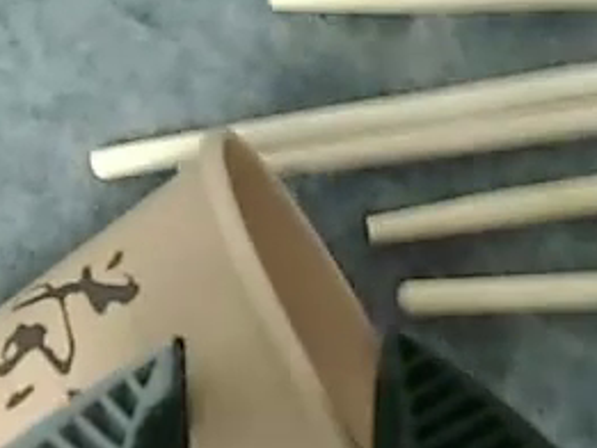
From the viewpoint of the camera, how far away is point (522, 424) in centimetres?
10.9

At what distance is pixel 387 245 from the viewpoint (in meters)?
0.18

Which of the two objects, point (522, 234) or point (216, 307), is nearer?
point (216, 307)

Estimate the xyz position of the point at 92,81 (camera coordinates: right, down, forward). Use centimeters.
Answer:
(-3.8, -2.6, 18.8)

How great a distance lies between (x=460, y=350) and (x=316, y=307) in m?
0.03

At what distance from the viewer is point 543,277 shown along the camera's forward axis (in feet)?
0.59

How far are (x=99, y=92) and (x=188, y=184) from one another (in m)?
0.07

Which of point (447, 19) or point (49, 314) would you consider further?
point (447, 19)

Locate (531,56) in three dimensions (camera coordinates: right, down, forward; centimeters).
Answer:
(4.2, -3.0, 18.4)

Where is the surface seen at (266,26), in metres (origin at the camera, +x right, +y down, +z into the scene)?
(-0.006, -0.036, 0.186)

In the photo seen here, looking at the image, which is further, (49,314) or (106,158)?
(106,158)

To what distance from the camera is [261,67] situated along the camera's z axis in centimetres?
18.6

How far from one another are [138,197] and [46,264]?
0.067 feet

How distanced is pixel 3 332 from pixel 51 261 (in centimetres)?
5.2

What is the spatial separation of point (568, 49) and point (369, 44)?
0.04 m

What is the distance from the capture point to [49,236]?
0.614 feet

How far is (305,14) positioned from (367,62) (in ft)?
0.05

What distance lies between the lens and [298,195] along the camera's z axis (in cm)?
18.6

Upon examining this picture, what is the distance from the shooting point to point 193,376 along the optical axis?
0.404ft

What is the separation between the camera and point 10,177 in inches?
7.40

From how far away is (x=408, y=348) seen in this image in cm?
12.5
